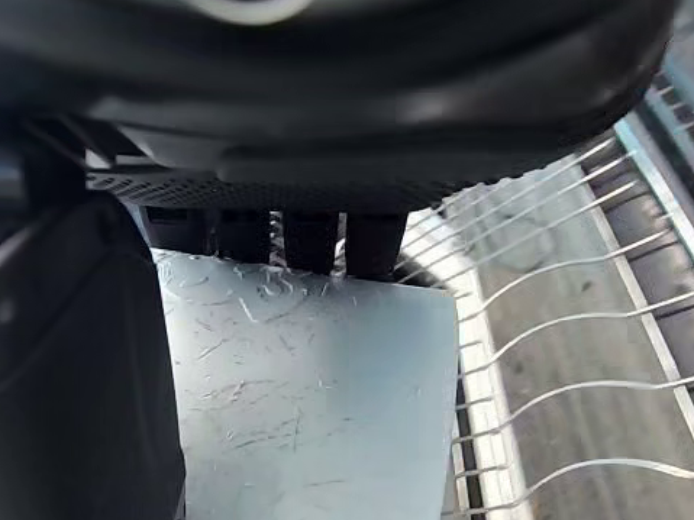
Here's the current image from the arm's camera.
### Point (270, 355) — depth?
10.9 cm

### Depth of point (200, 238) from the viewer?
12.0 cm

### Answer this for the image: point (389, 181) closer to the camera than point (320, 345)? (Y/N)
Y

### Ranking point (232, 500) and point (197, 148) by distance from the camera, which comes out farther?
Point (232, 500)

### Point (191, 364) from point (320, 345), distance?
3.3 cm

